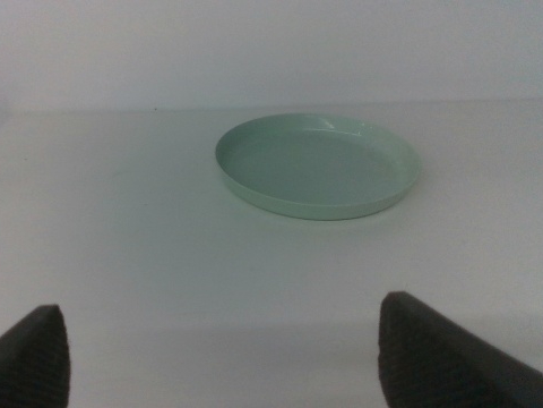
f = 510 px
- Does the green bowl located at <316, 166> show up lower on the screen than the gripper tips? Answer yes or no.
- No.
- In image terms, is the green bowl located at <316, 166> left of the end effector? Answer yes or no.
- No.
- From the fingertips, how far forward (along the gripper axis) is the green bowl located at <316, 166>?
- 38.0 cm.
